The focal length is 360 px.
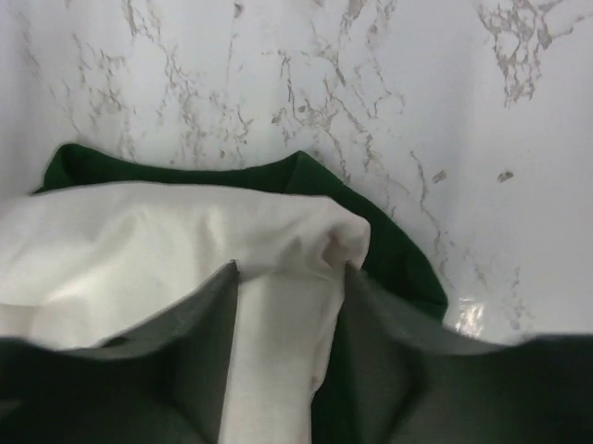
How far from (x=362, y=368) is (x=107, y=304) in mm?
138

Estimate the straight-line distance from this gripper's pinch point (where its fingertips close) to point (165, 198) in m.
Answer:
0.065

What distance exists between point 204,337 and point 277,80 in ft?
0.514

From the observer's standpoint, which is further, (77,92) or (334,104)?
(77,92)

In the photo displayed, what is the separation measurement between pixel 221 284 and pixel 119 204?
3.20 inches

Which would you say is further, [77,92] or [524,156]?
[77,92]

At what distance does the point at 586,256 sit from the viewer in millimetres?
155

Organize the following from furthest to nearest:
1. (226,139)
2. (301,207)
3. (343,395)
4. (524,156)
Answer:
(226,139) → (343,395) → (524,156) → (301,207)

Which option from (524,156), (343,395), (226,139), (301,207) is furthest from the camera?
(226,139)

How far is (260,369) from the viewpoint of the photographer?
0.483ft

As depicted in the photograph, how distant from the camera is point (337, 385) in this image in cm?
18.2

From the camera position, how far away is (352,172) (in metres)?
0.189

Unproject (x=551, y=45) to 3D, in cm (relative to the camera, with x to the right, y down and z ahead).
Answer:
(11.3, -7.8, 15.7)

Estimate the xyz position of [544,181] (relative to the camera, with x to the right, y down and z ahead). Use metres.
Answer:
(0.111, -0.018, 0.159)

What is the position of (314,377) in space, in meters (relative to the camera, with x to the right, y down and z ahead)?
(0.008, 0.066, 0.154)

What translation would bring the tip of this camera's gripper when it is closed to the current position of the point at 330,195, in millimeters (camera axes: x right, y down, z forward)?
(20, -35, 34)

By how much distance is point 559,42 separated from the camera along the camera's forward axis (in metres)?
0.156

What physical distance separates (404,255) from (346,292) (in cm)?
5.5

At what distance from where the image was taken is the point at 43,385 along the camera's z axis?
38mm

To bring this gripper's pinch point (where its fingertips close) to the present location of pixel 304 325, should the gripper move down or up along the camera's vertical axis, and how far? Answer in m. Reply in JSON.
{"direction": "down", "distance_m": 0.021}

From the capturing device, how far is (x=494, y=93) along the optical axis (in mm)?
165

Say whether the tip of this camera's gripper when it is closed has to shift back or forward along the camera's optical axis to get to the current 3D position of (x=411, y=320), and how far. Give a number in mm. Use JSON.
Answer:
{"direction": "back", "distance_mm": 61}

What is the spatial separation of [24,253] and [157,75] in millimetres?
131

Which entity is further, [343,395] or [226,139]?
[226,139]

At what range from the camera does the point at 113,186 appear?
0.175m

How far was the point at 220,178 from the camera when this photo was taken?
0.214 m
